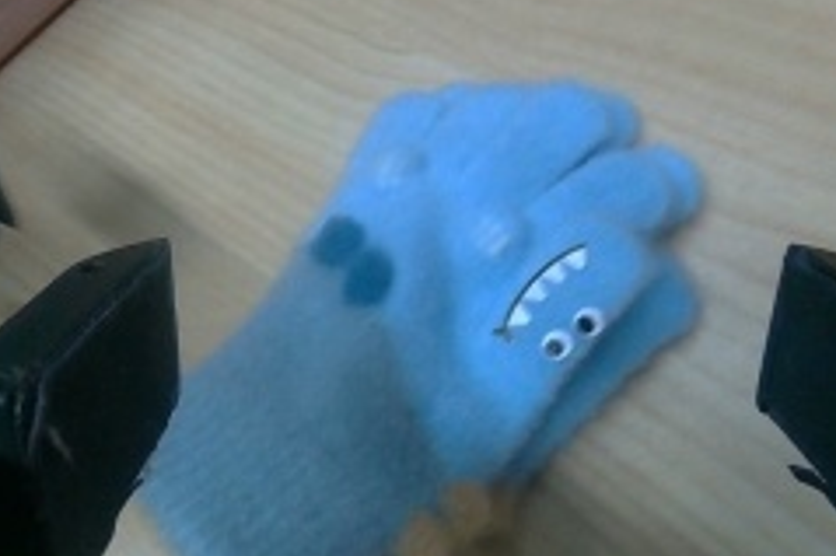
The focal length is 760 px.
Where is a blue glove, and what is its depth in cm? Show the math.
Location: (459, 340)
Edges: (297, 241), (530, 473)
Span in pixels = √((530 - 297)² + (473 - 241)²) = 329 px
Physical span ≈ 7.6 cm
Depth = focal length · physical span / span in pixels = 760 · 7.6 / 329 = 17.6 cm
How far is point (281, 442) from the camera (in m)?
0.154
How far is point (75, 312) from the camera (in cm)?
7.7
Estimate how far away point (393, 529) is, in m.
0.144
